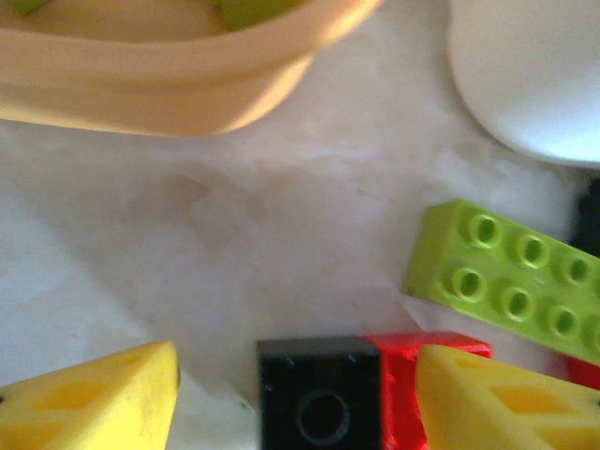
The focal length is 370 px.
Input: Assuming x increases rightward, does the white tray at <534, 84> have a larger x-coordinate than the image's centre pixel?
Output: Yes
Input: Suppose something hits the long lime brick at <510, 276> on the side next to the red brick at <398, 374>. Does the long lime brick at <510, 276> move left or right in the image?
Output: Right
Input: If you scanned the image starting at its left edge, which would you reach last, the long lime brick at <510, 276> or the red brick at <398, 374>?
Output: The long lime brick
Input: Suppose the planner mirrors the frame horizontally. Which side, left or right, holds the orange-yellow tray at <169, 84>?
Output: Right
